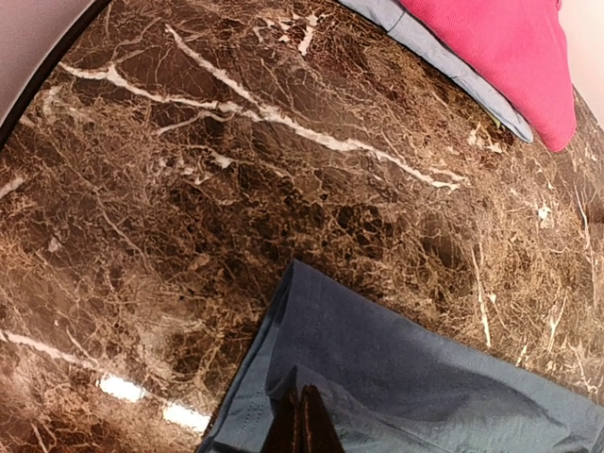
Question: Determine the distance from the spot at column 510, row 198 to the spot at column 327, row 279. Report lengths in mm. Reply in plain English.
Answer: The distance is about 182 millimeters.

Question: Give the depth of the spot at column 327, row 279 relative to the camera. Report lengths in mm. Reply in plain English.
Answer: Estimated at 177 millimeters.

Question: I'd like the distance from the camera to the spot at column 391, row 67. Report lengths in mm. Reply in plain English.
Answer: It's about 207 millimeters away.

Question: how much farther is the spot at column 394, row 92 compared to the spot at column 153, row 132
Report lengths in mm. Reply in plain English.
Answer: Around 45 millimeters deeper.

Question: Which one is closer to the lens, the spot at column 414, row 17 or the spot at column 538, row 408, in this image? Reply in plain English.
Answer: The spot at column 414, row 17.

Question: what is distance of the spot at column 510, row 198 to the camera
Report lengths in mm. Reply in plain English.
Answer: Its depth is about 232 millimeters.

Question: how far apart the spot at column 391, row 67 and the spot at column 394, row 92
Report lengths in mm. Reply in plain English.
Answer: 21 millimeters or so.

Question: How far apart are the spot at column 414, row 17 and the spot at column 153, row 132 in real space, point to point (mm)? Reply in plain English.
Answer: I get 186 millimeters.

